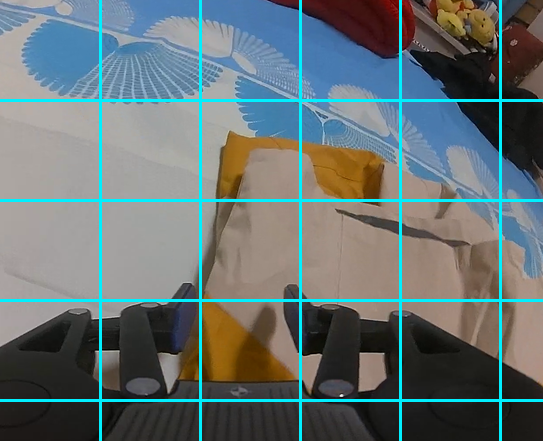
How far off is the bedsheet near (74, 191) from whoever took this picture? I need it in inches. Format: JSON {"estimate_in": 9.1}
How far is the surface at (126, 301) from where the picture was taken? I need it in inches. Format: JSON {"estimate_in": 8.2}
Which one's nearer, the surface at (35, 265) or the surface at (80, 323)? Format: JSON {"estimate": "surface at (80, 323)"}
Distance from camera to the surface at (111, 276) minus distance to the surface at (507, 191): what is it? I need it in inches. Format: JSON {"estimate_in": -20.7}
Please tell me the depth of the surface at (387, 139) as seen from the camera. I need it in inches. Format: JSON {"estimate_in": 20.8}
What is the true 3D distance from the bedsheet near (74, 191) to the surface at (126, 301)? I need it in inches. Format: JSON {"estimate_in": 4.0}
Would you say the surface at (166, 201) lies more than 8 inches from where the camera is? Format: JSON {"estimate": true}
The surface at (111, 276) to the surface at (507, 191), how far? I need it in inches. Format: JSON {"estimate_in": 37.1}
